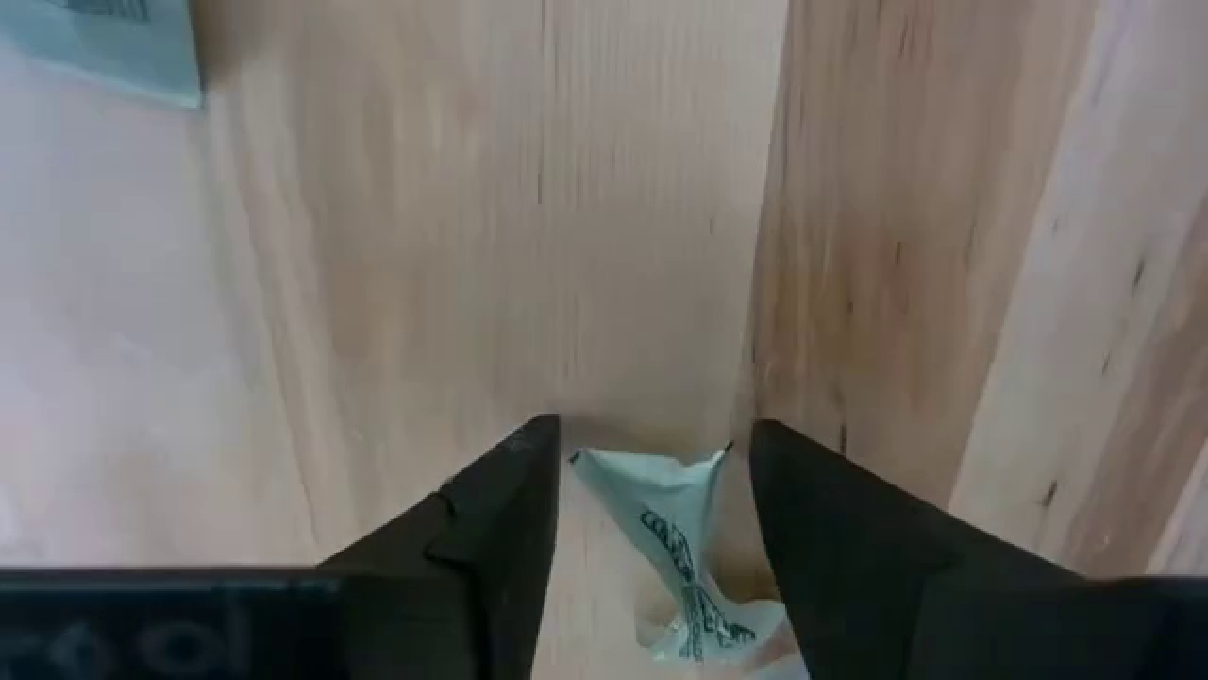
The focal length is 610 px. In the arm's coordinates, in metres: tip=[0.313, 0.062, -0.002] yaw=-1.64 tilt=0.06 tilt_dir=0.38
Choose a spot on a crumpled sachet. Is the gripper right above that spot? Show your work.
Crumpled sachet: at (674, 539)
Where the gripper would land: (665, 452)
Gap right in the picture ≈ 0.002 m
Gap up in the picture ≈ -0.017 m
Picture right, in the arm's axes = (cos(yaw), sin(yaw)) = (cos(-1.64), sin(-1.64)) = (-0.069, -0.998)
Picture up, in the arm's axes = (-sin(yaw), cos(yaw)) = (0.998, -0.069)
Move = gap right * picture right + gap up * picture up = 0.002 * (-0.069, -0.998) + (-0.017) * (0.998, -0.069) = (-0.017, -0.001) m
Target = tip + move = (0.313, 0.062) + (-0.017, -0.001) = (0.296, 0.061) m
Length of the move = sqrt((-0.017)^2 + (-0.001)^2) = 0.017 m
Lined up (within 0.02 m)? 0.017 < 0.02, so yes
